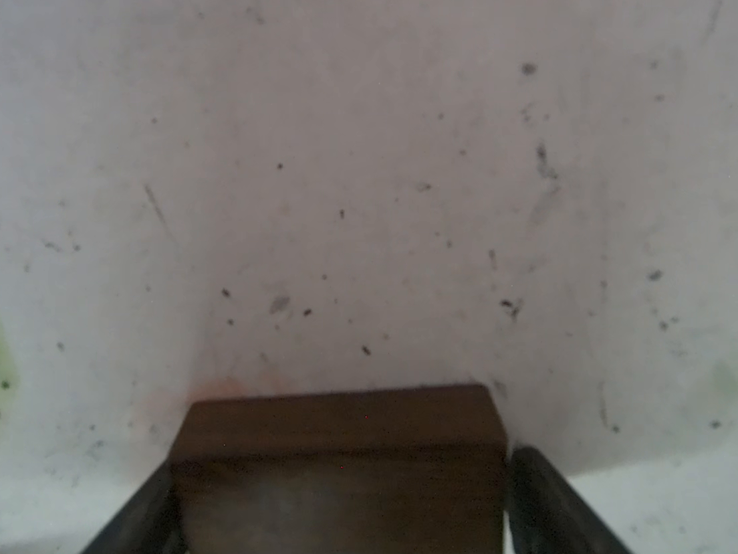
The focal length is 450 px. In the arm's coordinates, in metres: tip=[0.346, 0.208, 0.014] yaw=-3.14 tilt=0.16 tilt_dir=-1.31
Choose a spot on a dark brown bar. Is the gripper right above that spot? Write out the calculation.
Dark brown bar: at (343, 508)
Spot straight below the gripper: (347, 476)
Gap right in the picture ≈ 0.000 m
Gap up in the picture ≈ 0.006 m, after correcting for the viewing angle (in raw pixels, the point is below the landing spot)
Picture right, in the arm's axes = (cos(yaw), sin(yaw)) = (cos(-3.14), sin(-3.14)) = (-1.000, -0.002)
Picture up, in the arm's axes = (-sin(yaw), cos(yaw)) = (0.002, -1.000)
Move = gap right × picture right + gap up × picture up = 0.000 × (-1.000, -0.002) + 0.006 × (0.002, -1.000) = (0.000, -0.006) m
Target = tip + move = (0.346, 0.208) + (0.000, -0.006) = (0.346, 0.202) m
Length of the move = √(0.000² + (-0.006)²) = 0.006 m
Lined up (within 0.02 m)? 0.006 < 0.02, so yes
